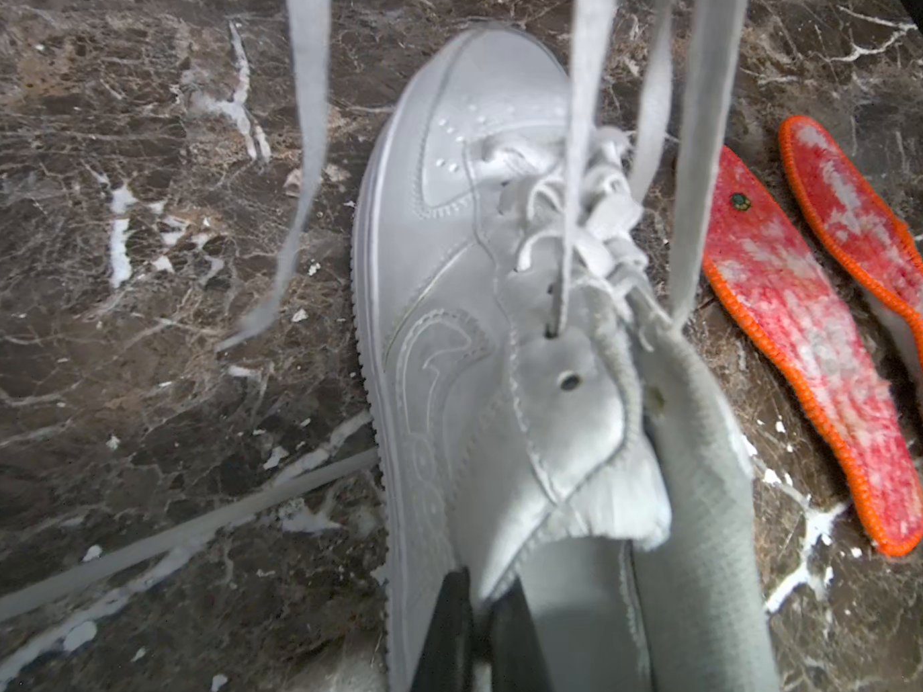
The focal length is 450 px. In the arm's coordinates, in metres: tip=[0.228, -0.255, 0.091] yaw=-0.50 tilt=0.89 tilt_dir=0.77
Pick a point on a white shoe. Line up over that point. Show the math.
White shoe: pixel (451, 277)
Going straight down, the gripper lands at: (398, 561)
Gap right in the image ≈ 0.001 m
Gap up in the image ≈ 0.078 m
Image right, in the arm's axes = (cos(yaw), sin(yaw)) = (cos(-0.50), sin(-0.50)) = (0.878, -0.479)
Image up, in the arm's axes = (-sin(yaw), cos(yaw)) = (0.479, 0.878)
Move = gap right × image right + gap up × image up = 0.001 × (0.878, -0.479) + 0.078 × (0.479, 0.878) = (0.038, 0.068) m
Target = tip + move = (0.228, -0.255) + (0.038, 0.068) = (0.266, -0.187) m
Length of the move = √(0.038² + 0.068²) = 0.078 m
Lined up to begin with (within 0.02 m)? 0.078 ≥ 0.02, so no
